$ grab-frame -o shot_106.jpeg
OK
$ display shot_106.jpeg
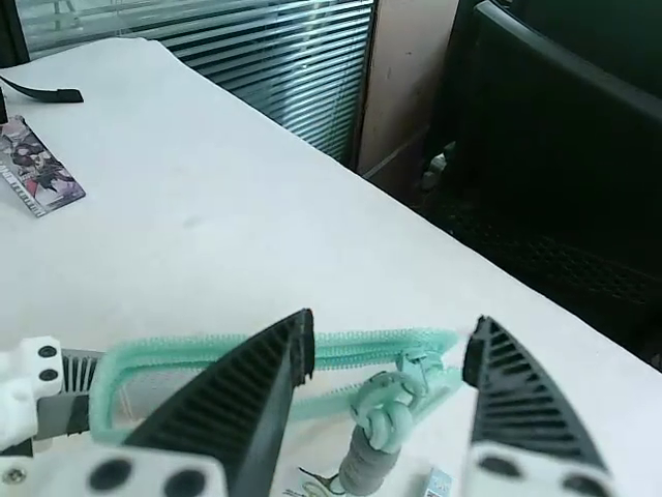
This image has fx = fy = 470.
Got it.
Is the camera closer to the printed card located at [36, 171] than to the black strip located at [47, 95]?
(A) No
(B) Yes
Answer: B
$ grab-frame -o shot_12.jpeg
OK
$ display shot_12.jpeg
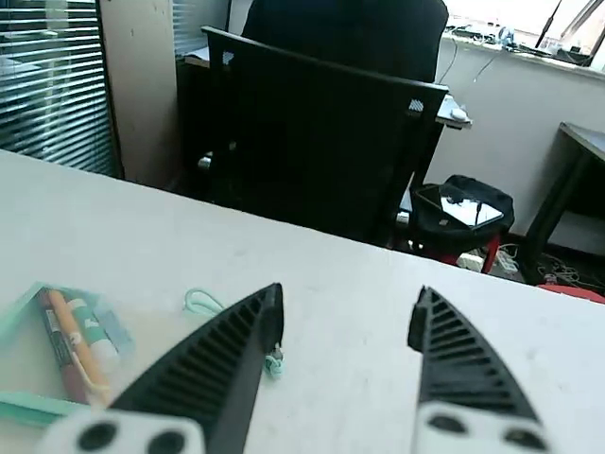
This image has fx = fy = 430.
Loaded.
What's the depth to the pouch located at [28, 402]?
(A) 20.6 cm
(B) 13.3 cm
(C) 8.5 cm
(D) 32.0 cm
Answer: D
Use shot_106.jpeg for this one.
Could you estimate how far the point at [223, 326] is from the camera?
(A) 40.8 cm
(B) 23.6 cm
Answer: A
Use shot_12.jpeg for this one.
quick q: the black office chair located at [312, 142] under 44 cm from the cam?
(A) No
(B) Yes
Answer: A
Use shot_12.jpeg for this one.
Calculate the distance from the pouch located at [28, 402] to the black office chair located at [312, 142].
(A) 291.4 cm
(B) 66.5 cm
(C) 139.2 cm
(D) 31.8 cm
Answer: B
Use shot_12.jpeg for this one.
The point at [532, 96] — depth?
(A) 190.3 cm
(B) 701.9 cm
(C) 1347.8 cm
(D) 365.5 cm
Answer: A
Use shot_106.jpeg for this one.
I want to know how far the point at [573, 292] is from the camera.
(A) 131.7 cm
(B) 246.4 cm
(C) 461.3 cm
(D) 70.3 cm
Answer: D
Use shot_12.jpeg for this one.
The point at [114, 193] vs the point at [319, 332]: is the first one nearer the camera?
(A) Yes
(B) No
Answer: B
